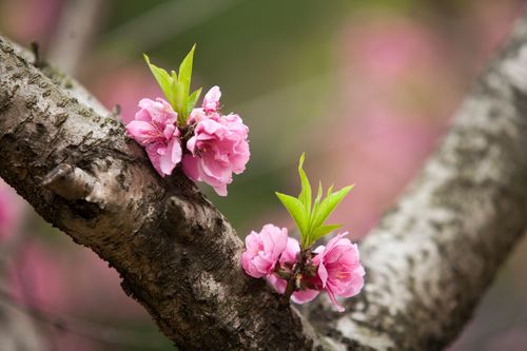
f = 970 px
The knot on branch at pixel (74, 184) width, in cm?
1.4 centimeters
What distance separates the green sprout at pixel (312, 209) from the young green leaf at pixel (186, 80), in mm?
99 millimeters
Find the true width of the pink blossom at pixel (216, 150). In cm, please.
3.2 centimeters
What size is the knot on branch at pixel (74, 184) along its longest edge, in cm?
2.6 centimeters
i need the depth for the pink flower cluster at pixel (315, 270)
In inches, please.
18.3 inches
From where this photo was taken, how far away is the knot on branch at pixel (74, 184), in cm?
40.9 centimeters
